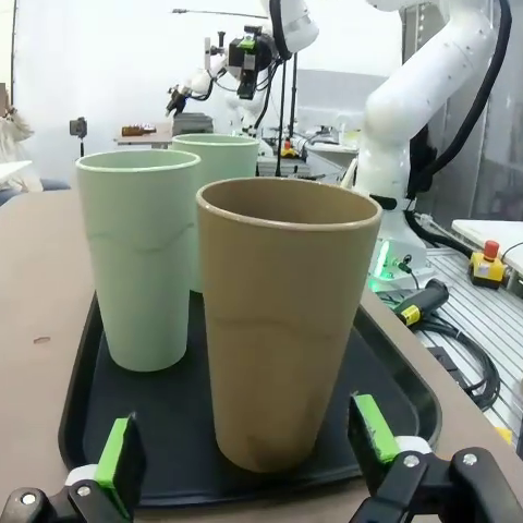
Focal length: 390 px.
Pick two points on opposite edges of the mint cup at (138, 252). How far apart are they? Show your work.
True size ≈ 16.2 cm
Endpoints: (138, 150), (138, 371)
Size in the image = 371 - 150 = 221 px
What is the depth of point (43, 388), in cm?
25.4
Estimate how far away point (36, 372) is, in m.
0.269
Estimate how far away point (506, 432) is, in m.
0.379
